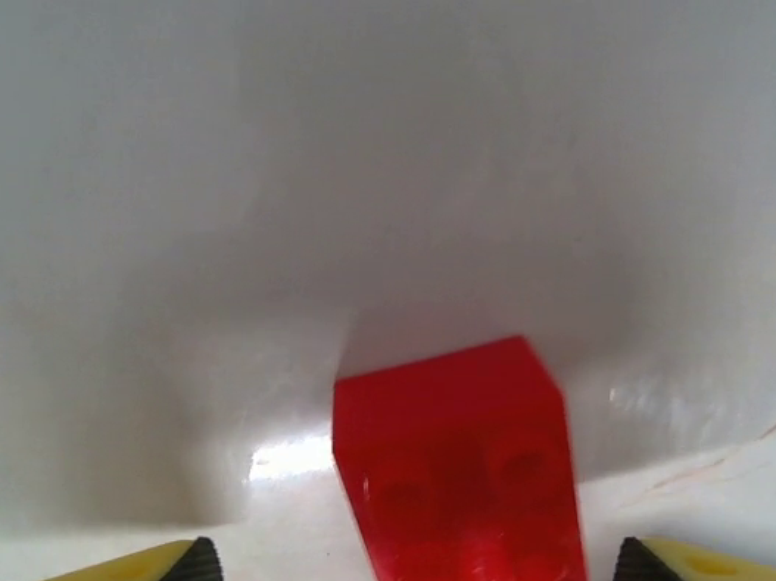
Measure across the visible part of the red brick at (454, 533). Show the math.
Physical size ≈ 3.1 cm
Opposite edges: (365, 546), (578, 517)
Apparent size = √((578 − 365)² + (546 − 517)²) = 215 px
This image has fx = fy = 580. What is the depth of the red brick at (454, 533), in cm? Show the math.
Depth = focal length × physical size ÷ apparent size = 580 × 3.1 ÷ 215 = 8.4 cm
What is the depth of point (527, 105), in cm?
7.8
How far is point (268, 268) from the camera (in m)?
0.084
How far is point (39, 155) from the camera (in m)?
0.075
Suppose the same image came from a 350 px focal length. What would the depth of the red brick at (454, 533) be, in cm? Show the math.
Depth = focal length × physical size ÷ apparent size = 350 × 3.1 ÷ 215 = 5.0 cm
